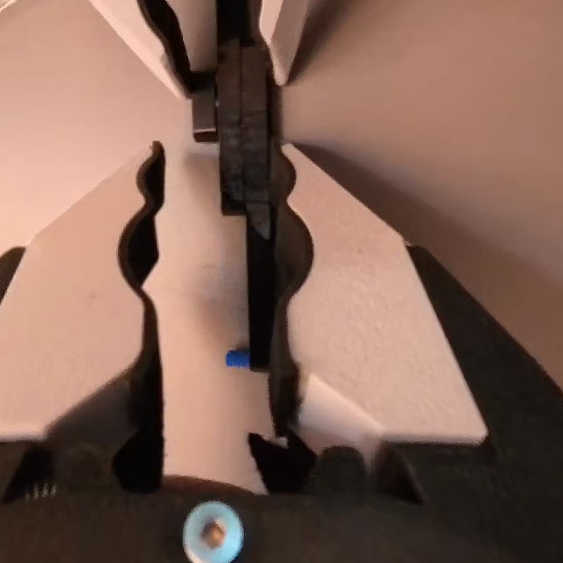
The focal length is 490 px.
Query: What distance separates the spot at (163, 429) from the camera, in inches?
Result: It's about 6.6 in away.
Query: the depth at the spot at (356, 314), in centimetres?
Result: The spot at (356, 314) sits about 8.3 cm away.
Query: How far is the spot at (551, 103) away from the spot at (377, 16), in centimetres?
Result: Estimated: 5.4 cm.
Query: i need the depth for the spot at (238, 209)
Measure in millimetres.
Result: Approximately 150 mm.
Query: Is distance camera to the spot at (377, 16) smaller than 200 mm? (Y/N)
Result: Y.
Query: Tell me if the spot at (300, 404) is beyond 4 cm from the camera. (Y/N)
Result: Y.
